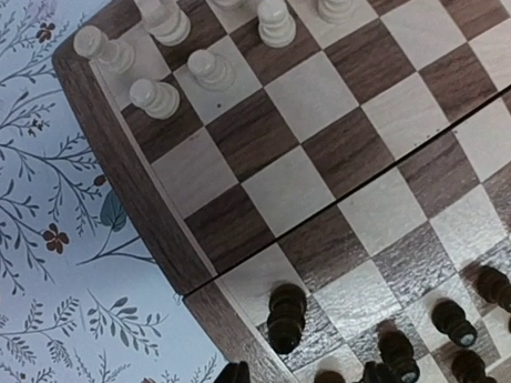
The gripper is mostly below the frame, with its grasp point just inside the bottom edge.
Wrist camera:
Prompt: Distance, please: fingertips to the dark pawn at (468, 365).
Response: I'd put it at 10.7 cm.

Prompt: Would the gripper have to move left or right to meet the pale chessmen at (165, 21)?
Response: My answer: left.

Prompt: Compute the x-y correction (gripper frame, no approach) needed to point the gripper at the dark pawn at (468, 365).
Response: Move the gripper 7.8 cm right and 5.9 cm down.

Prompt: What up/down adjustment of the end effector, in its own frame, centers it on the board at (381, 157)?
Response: The up/down offset of the board at (381, 157) from the tool axis, in the gripper's frame, is 3.0 cm up.

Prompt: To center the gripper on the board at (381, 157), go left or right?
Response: Easy: right.

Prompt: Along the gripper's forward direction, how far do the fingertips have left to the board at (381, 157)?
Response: 8.7 cm or so.

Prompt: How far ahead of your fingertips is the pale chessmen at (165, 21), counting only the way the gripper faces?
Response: 8.8 cm.

